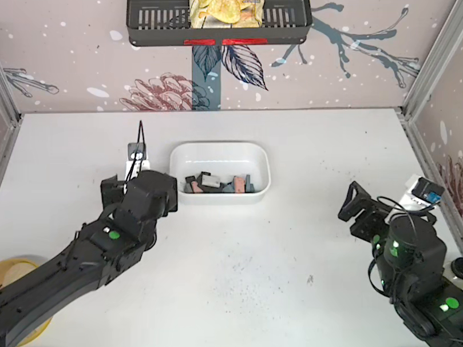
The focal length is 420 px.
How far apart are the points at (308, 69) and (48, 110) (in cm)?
78.3
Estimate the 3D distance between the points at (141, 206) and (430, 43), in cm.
95.0
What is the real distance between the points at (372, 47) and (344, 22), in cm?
12.9
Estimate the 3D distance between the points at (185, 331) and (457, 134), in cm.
86.3
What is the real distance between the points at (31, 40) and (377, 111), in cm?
100.5
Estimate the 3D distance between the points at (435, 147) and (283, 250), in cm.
56.6
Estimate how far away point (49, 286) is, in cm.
50.2
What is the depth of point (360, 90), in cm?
123.5
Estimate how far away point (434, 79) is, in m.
1.15
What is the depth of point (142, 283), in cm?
90.1
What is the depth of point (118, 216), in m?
0.64
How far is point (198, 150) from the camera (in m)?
1.07
